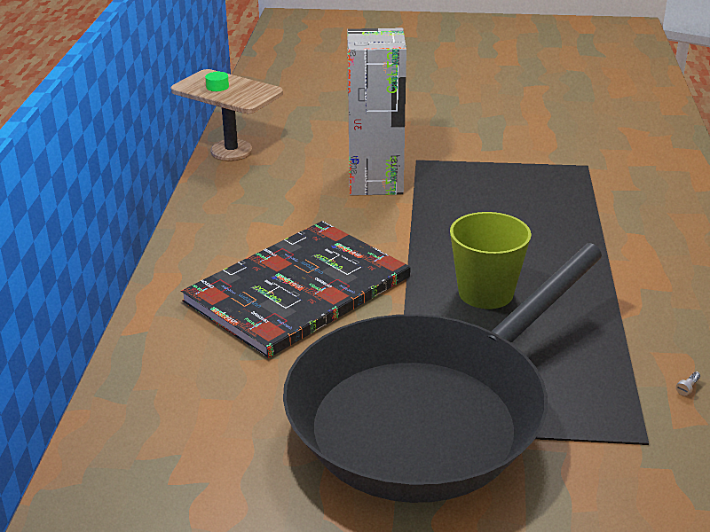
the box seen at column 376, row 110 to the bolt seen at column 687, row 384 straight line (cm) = 51
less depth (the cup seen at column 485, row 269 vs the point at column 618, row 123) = cup seen at column 485, row 269
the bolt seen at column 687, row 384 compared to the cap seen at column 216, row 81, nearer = bolt
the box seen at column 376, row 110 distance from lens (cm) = 130
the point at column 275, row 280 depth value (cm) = 116
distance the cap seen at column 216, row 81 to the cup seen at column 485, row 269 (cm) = 50
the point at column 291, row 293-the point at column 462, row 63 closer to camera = point at column 291, row 293
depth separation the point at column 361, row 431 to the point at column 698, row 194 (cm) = 39
